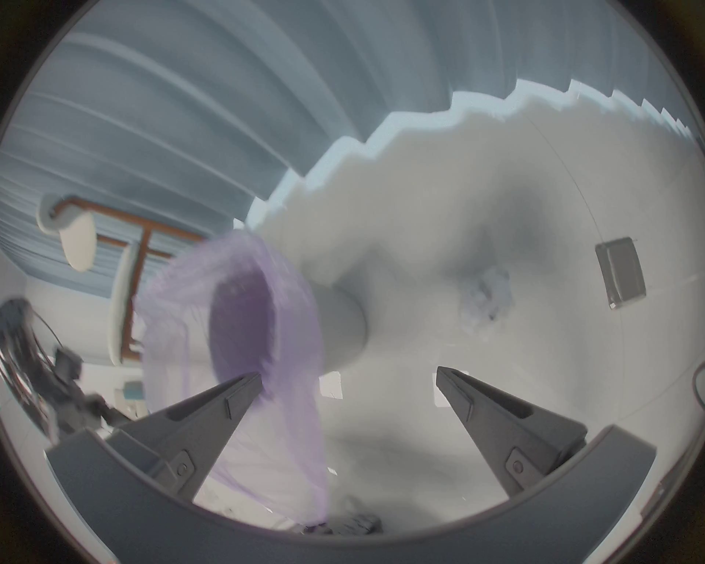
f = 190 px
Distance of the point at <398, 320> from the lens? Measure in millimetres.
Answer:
361
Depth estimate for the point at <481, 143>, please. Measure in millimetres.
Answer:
322
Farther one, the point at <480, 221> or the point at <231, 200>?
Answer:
point at <231, 200>
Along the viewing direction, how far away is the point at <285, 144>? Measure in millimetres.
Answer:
443
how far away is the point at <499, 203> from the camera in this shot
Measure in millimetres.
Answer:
293
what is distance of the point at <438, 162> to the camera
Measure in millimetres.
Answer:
373
